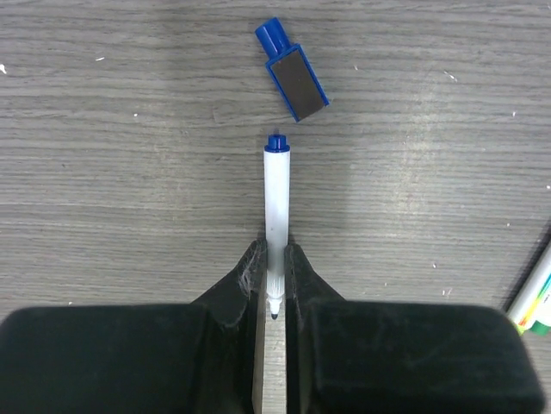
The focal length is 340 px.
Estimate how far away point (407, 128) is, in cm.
13.0
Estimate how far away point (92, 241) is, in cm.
15.1
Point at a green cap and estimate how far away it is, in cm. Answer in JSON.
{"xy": [538, 328], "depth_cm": 16.0}
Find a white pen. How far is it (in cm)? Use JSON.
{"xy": [276, 151], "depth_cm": 12.5}
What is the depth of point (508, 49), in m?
0.12
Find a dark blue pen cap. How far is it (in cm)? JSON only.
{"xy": [270, 34], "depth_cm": 11.1}
